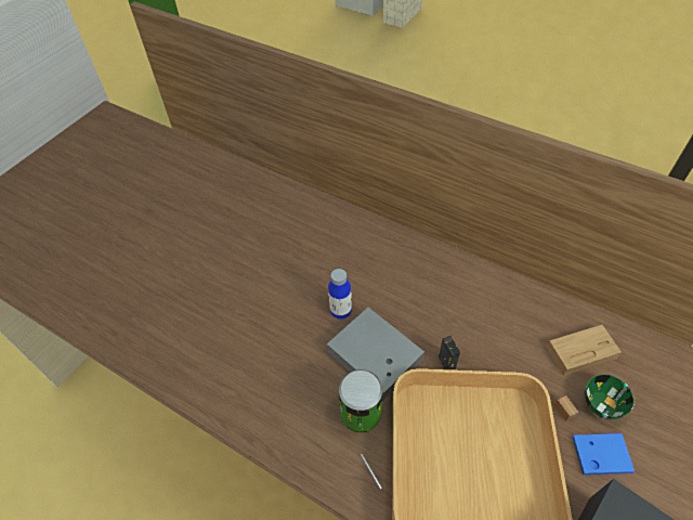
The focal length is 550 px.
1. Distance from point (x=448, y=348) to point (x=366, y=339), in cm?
16.1
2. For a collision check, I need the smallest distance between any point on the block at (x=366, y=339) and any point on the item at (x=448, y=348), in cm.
3.1
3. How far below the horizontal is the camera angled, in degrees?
52
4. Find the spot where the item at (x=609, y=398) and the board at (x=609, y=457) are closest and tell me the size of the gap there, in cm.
2.4
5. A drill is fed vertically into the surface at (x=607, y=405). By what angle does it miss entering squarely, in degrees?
0
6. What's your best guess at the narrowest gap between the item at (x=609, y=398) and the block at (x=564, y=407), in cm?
2.2
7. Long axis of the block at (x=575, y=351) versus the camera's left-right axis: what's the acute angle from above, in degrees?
17
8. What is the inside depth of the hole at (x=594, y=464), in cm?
0.8
